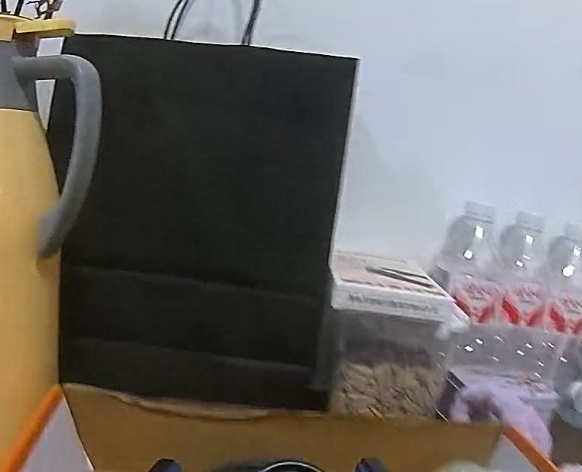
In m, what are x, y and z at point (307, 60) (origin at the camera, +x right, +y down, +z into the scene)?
(0.014, -0.143, 0.449)

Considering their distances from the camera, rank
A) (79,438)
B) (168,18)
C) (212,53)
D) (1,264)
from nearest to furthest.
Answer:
(1,264) → (79,438) → (212,53) → (168,18)

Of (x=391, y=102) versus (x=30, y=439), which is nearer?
(x=30, y=439)

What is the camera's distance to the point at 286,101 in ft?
1.49

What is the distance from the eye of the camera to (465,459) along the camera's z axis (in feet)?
1.27

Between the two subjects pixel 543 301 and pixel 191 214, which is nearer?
pixel 191 214

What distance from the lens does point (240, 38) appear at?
0.55m

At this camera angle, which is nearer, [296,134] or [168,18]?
[296,134]

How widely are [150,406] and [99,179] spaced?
0.20 metres

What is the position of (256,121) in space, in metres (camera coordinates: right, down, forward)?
(-0.027, -0.094, 0.458)

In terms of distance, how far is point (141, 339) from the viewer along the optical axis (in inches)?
18.55

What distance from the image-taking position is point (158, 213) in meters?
0.46

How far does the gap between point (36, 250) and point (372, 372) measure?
0.29 metres

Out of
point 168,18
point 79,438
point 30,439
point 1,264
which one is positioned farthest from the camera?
point 168,18

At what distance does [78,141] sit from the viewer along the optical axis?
317 millimetres

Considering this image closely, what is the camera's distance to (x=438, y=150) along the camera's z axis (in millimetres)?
585

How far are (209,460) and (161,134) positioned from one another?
0.856 feet

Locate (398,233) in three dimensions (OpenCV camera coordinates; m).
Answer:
(0.112, -0.004, 0.595)

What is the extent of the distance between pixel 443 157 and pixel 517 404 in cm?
27.3

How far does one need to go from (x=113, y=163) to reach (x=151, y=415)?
215mm

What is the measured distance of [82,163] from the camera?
321 millimetres

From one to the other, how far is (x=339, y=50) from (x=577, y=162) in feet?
0.97

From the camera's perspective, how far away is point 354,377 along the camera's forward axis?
0.48 metres
